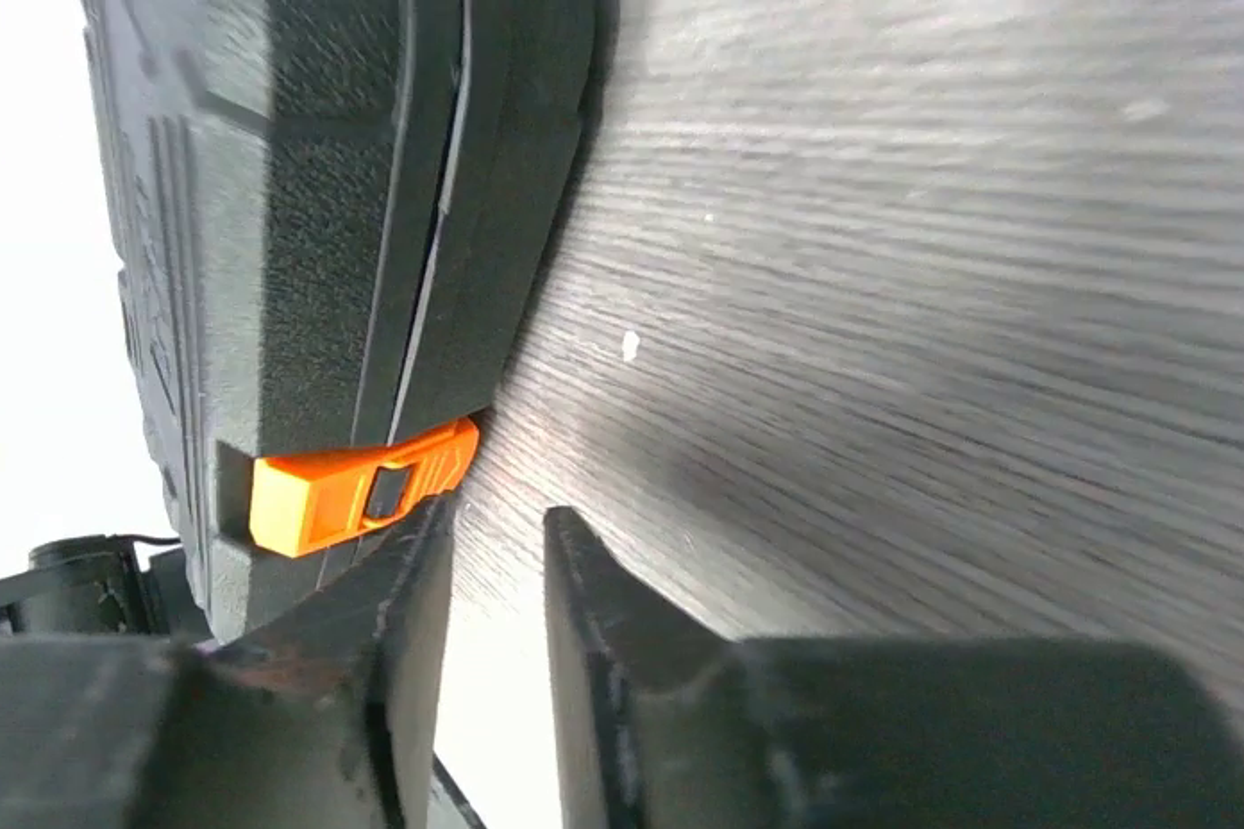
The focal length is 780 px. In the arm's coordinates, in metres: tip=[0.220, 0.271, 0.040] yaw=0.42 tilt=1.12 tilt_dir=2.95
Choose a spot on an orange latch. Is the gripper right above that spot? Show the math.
Orange latch: at (329, 495)
Going straight down, the gripper lands at: (607, 490)
Gap right in the picture ≈ -0.036 m
Gap up in the picture ≈ -0.005 m
Picture right, in the arm's axes = (cos(yaw), sin(yaw)) = (cos(0.42), sin(0.42)) = (0.913, 0.408)
Picture up, in the arm's axes = (-sin(yaw), cos(yaw)) = (-0.408, 0.913)
Move = gap right × picture right + gap up × picture up = -0.036 × (0.913, 0.408) + (-0.005) × (-0.408, 0.913) = (-0.031, -0.019) m
New position = tip + move = (0.220, 0.271) + (-0.031, -0.019) = (0.189, 0.252) m
Distance to move = √((-0.031)² + (-0.019)²) = 0.036 m
Lined up (within 0.02 m)? 0.036 ≥ 0.02, so no
